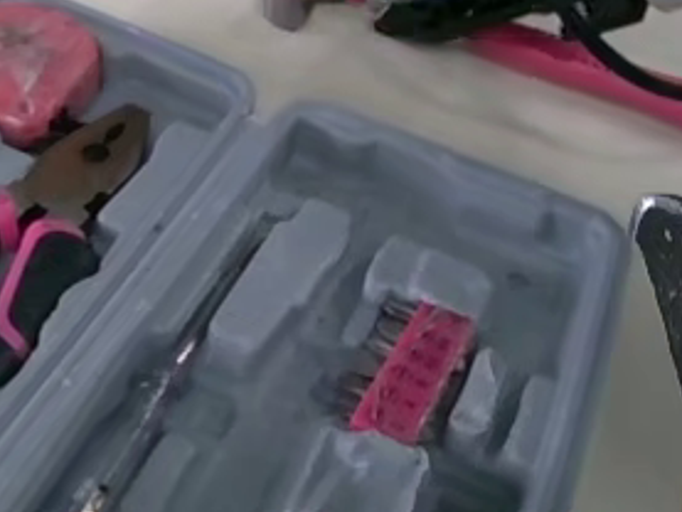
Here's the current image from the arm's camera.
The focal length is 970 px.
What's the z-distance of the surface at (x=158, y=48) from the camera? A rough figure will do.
Depth: 0.33 m.
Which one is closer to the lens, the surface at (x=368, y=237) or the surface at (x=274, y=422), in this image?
The nearer one is the surface at (x=274, y=422).
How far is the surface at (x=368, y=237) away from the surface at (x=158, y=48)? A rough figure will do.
Best guess: 0.10 m.
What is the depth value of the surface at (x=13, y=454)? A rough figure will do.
About 0.22 m.
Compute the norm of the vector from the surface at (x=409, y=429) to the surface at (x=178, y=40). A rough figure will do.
Roughly 0.18 m.
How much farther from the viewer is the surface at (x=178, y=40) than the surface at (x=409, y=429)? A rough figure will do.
The surface at (x=178, y=40) is 0.11 m farther back.
